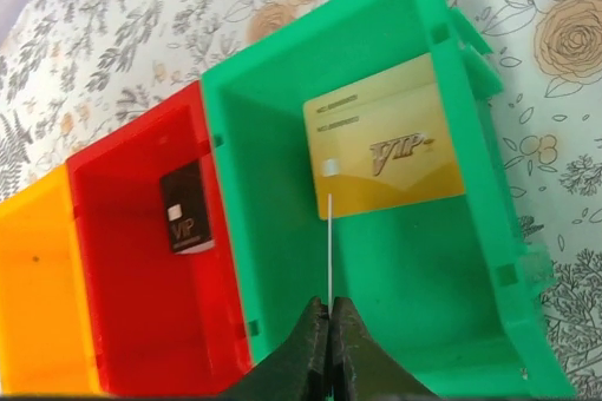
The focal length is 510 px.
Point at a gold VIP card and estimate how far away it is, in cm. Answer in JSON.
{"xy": [375, 125], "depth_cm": 25.3}
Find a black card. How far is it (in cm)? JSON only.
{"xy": [188, 223], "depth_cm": 33.1}
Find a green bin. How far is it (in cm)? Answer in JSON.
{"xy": [442, 276], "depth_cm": 25.9}
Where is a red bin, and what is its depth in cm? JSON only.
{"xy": [171, 349], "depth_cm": 33.0}
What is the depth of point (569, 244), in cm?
23.2
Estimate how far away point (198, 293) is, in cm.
35.2
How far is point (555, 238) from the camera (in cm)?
23.5
